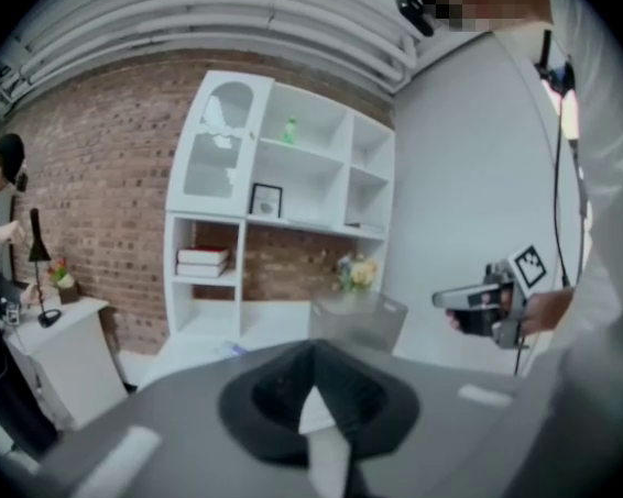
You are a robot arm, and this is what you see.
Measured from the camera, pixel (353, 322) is 488 mm away.
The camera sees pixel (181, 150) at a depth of 476 mm.
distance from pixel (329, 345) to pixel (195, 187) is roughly 673 mm
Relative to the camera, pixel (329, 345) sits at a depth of 97 mm.
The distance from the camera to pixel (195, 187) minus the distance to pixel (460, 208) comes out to -248 mm.
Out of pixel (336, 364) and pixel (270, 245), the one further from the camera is pixel (270, 245).
